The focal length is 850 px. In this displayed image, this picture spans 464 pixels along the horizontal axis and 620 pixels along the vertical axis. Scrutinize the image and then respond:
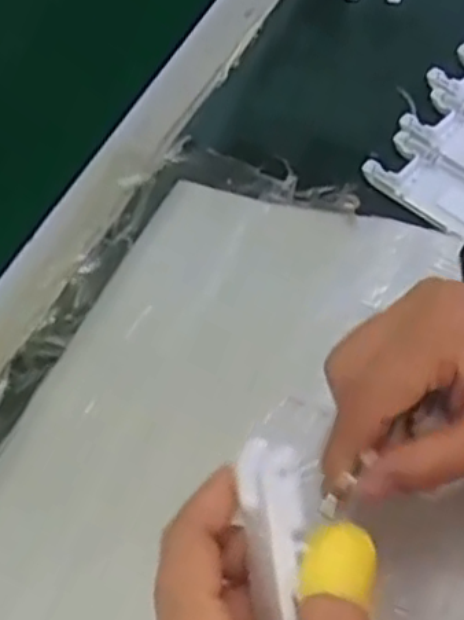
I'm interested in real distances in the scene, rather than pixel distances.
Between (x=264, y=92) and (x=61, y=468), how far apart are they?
0.279 m

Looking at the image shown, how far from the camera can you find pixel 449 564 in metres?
0.375

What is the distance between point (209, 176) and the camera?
528mm

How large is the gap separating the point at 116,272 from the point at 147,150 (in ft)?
0.299

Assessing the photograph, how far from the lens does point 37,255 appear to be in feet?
1.693

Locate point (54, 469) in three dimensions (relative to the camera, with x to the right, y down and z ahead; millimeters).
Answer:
(-89, 81, 444)

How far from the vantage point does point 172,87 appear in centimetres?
58.3

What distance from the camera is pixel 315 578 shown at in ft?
0.848

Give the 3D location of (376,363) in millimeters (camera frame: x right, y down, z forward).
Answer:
(55, 20, 315)

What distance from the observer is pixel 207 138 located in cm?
54.2

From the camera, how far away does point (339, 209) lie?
488 millimetres

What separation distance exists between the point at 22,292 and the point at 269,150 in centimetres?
17.4

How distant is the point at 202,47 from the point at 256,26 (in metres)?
0.040

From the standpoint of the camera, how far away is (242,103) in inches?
22.02

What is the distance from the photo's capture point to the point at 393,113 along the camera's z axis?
53.0 centimetres

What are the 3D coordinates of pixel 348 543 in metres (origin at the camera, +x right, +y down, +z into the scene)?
(0.037, 0.073, 0.262)
